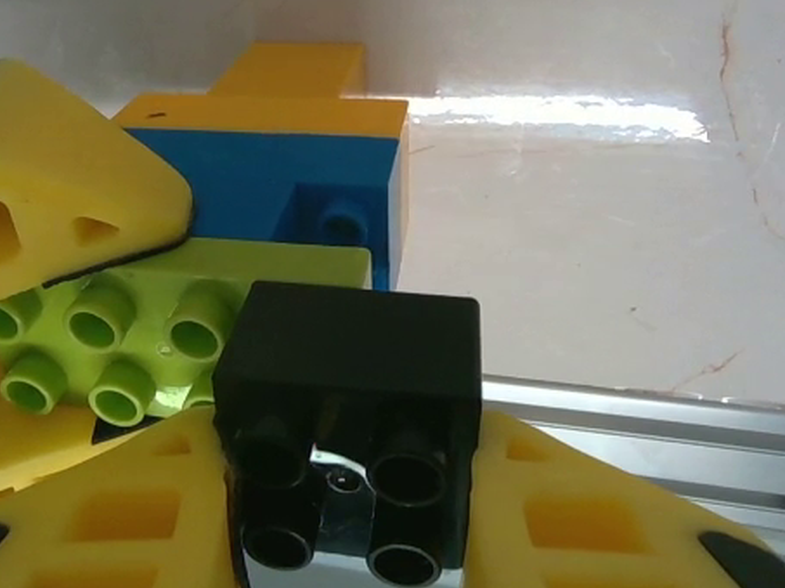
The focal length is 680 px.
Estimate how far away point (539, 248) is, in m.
0.207
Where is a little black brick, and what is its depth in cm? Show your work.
Location: (345, 352)
Edge pixels: (214, 423), (477, 445)
Apparent span = √((477 - 214)² + (445 - 423)²) = 264 px
Real span ≈ 3.1 cm
Distance = focal length × real span / apparent span = 680 × 3.1 / 264 = 8.0 cm
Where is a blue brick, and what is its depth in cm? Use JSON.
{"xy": [276, 193], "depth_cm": 11.7}
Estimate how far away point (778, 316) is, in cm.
20.2
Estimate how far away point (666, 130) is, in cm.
18.0
